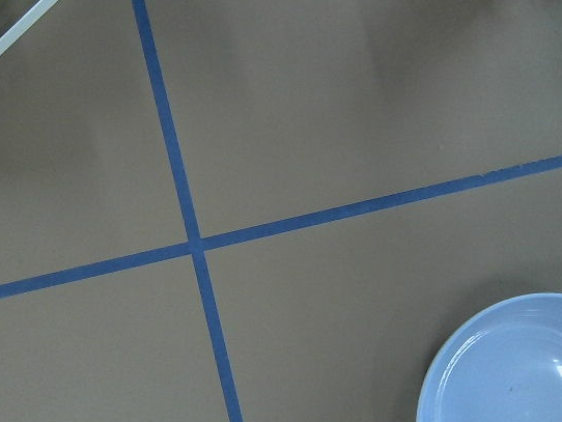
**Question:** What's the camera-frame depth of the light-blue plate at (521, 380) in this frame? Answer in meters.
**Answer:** 0.40 meters

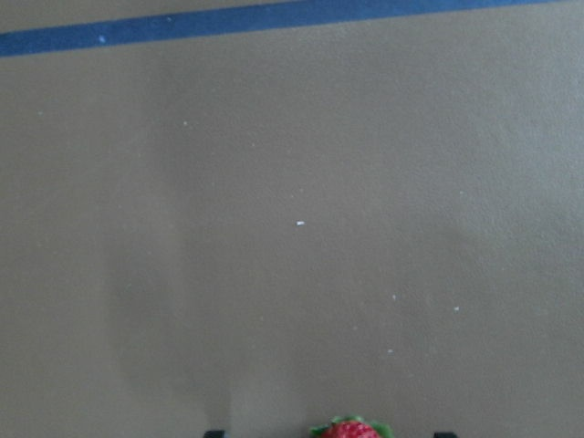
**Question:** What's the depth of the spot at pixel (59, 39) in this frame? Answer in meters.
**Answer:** 0.17 meters

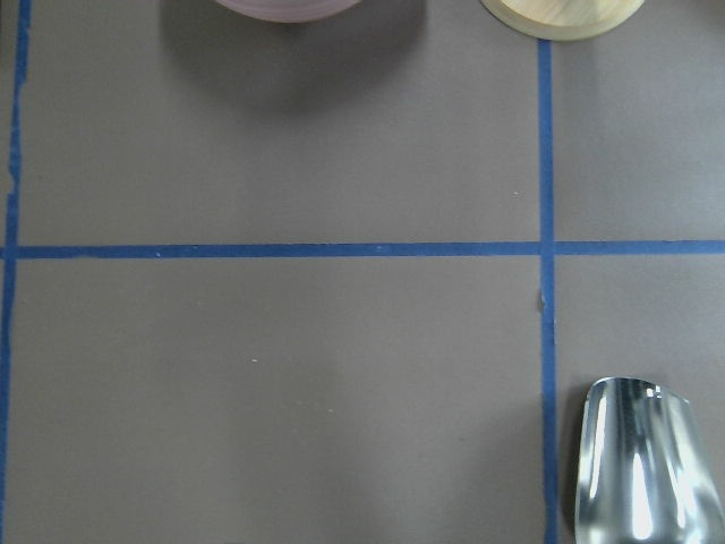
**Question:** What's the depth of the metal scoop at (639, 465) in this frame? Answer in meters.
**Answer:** 0.37 meters

